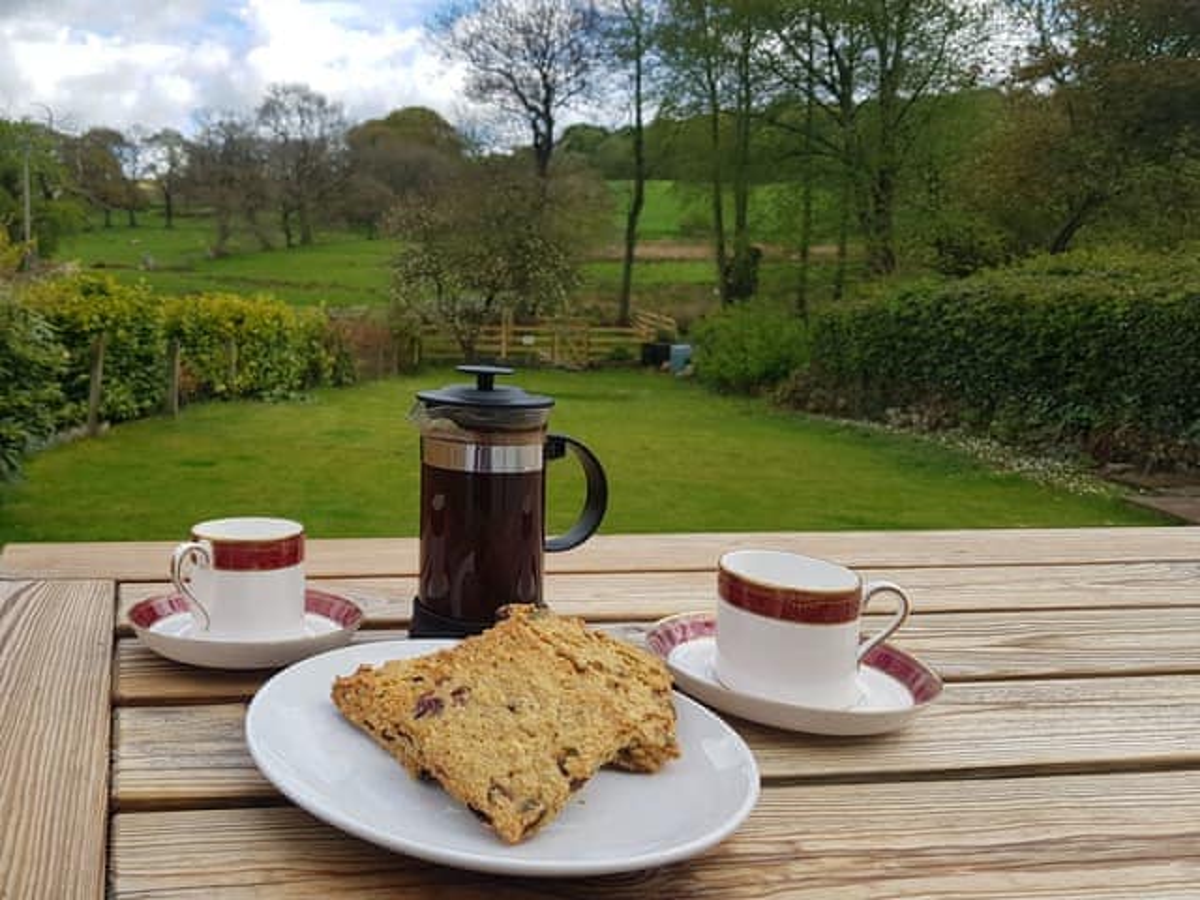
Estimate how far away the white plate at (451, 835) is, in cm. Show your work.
Endpoints: (248, 707), (750, 816)
Physical size: about 29.7 cm
Size in the image = sqrt((750 - 248)^2 + (816 - 707)^2) = 514 px
Focal length: about 1050 px
Depth = focal length * physical size / size in the image = 1050 * 29.7 / 514 = 60.7 cm
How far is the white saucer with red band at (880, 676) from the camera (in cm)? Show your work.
Endpoints: (644, 641), (942, 687)
Physical size: about 23.1 cm
Size in the image = sqrt((942 - 644)^2 + (687 - 641)^2) = 302 px
Depth = focal length * physical size / size in the image = 1050 * 23.1 / 302 = 80.3 cm
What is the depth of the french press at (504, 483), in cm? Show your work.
Endpoints: (480, 363), (480, 632)
Physical size: about 22.4 cm
Size in the image = 632 - 363 = 269 px
Depth = focal length * physical size / size in the image = 1050 * 22.4 / 269 = 87.4 cm
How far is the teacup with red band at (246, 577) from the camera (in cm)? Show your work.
Endpoints: (170, 577), (305, 577)
Physical size: about 10.8 cm
Size in the image = 305 - 170 = 135 px
Depth = focal length * physical size / size in the image = 1050 * 10.8 / 135 = 84.0 cm
